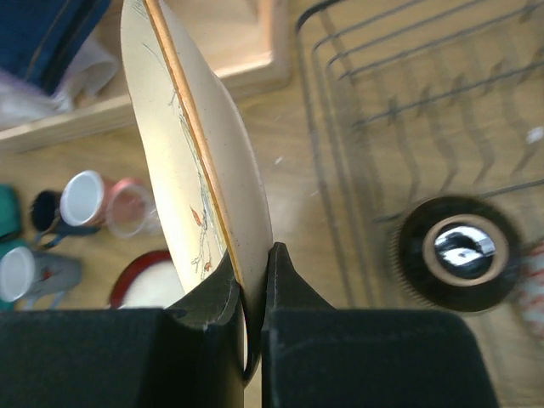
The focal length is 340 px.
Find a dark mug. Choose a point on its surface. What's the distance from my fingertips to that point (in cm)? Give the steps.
Where the fingertips would meet: at (260, 250), depth ≈ 14.9 cm
Dark mug: at (48, 221), depth ≈ 46.2 cm
Forward = object depth - fingertip depth = 46.2 - 14.9 = 31.3 cm
Right of the fingertips ≈ -31.1 cm
Down from the fingertips ≈ 0.2 cm
Distance = √(forward² + right² + down²) = √(31.3² + (-31.1)² + 0.2²) = 44.1 cm
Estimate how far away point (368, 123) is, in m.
0.385
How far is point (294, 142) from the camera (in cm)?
41.7
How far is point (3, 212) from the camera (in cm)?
58.3
